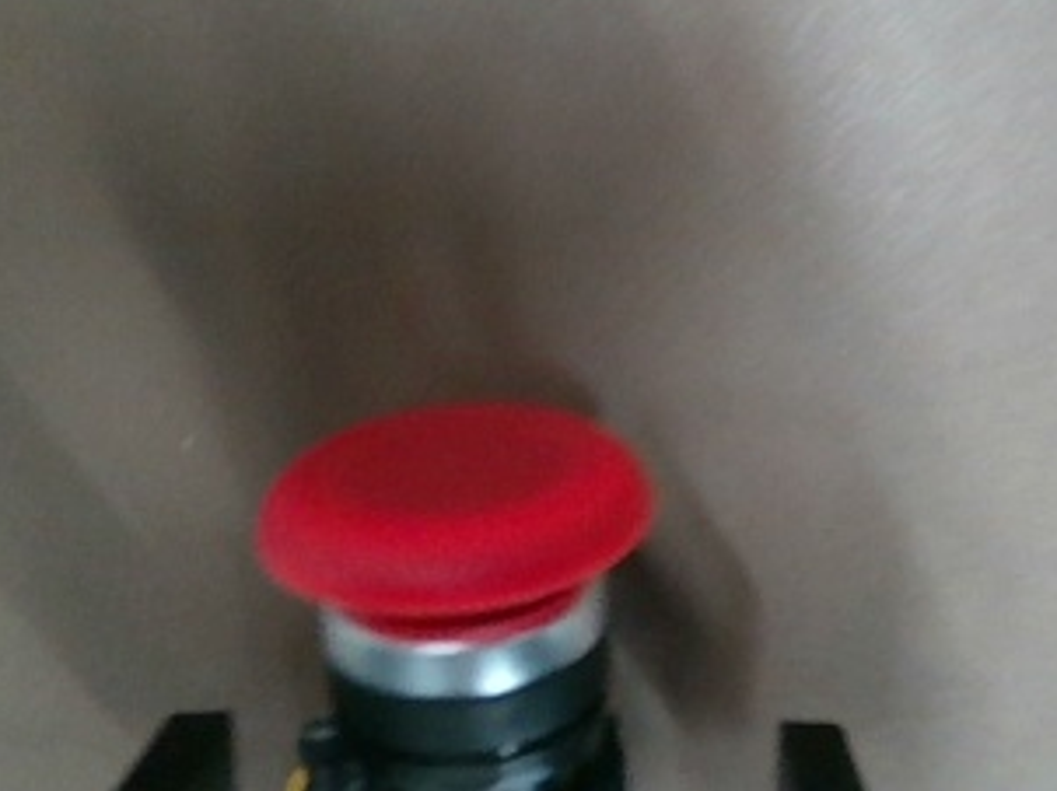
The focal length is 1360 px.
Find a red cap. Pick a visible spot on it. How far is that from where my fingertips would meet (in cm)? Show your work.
Where the fingertips would meet: at (514, 789), depth ≈ 16.4 cm
Red cap: at (435, 519), depth ≈ 13.0 cm
Forward = object depth − fingertip depth = 13.0 − 16.4 = -3.4 cm
Right of the fingertips ≈ -0.5 cm
Down from the fingertips ≈ -3.8 cm
Total distance = √(forward² + right² + down²) = √((-3.4)² + (-0.5)² + (-3.8)²) = 5.1 cm
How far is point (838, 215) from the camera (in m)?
0.147
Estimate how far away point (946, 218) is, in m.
0.147
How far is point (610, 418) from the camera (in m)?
0.152
